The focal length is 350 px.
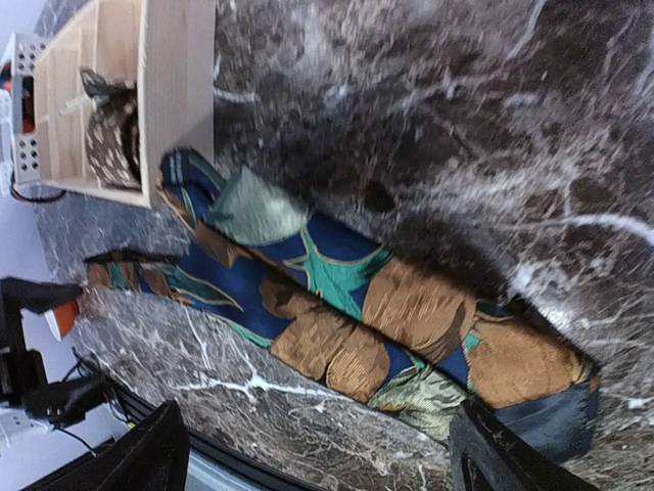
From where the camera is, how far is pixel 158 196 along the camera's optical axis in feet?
0.63

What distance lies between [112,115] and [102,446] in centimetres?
94.9

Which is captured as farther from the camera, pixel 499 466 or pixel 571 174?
pixel 571 174

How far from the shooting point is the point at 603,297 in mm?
115

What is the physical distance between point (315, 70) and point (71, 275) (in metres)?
0.58

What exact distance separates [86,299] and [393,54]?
1.876 ft

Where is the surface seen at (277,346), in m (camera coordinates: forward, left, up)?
(0.149, 0.018, -0.044)

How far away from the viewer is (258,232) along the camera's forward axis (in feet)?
0.47

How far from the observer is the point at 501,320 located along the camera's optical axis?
0.13 m

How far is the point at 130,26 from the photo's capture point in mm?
208

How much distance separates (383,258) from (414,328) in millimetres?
34

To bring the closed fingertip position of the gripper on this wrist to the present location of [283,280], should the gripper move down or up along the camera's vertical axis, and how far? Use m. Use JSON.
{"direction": "up", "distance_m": 0.037}

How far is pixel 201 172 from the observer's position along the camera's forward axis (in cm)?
17.7

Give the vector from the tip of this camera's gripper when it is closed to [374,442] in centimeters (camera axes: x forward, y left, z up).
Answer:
(11.6, -3.8, -8.1)

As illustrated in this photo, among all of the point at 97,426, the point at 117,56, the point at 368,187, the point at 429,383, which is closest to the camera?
the point at 429,383

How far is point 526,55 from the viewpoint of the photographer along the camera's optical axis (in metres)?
0.11

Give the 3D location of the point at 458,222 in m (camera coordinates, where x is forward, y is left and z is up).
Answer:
(0.147, -0.063, 0.010)

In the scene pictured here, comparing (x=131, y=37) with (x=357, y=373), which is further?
(x=131, y=37)

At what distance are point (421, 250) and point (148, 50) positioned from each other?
0.601ft

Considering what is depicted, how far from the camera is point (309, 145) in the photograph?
18.0cm

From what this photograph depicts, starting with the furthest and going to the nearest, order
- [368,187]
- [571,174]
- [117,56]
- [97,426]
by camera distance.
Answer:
[97,426]
[117,56]
[368,187]
[571,174]

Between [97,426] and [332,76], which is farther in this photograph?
[97,426]

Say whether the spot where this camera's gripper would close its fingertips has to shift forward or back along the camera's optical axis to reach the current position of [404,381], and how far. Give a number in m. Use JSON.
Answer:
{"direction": "forward", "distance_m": 0.050}

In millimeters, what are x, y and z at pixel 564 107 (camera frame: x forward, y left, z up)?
(107, -98, 55)

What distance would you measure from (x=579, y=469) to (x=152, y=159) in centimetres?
30.5

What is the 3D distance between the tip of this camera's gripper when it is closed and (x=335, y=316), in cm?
5.5

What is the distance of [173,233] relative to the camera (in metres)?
0.27
